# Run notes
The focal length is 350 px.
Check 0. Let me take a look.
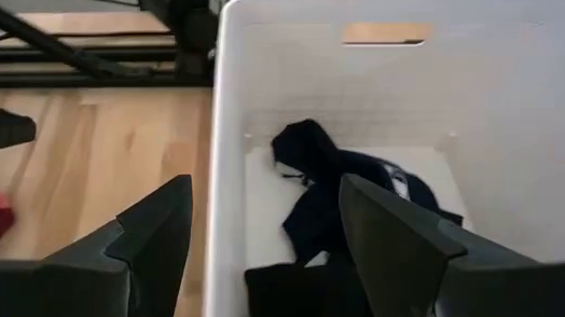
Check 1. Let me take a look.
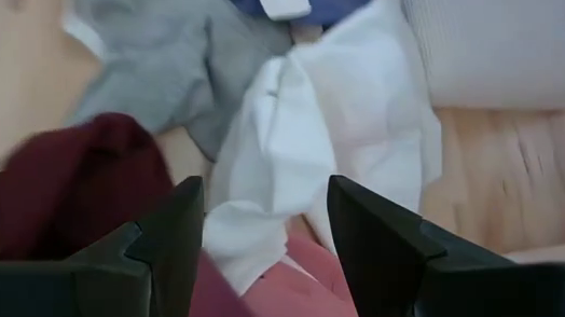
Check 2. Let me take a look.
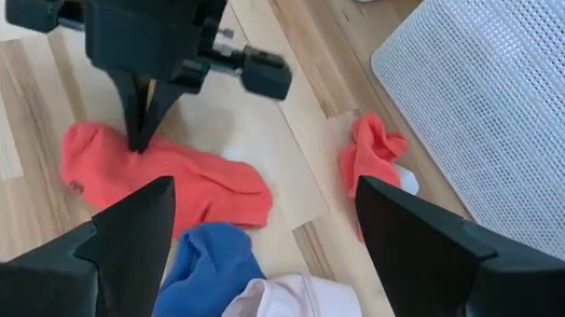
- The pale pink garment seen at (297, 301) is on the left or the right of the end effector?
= right
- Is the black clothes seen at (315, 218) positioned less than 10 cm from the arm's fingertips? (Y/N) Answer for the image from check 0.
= N
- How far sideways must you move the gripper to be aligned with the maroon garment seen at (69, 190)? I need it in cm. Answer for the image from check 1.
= left: 8.7
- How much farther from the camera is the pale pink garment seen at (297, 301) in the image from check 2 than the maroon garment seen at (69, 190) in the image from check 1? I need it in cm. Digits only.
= 9.6
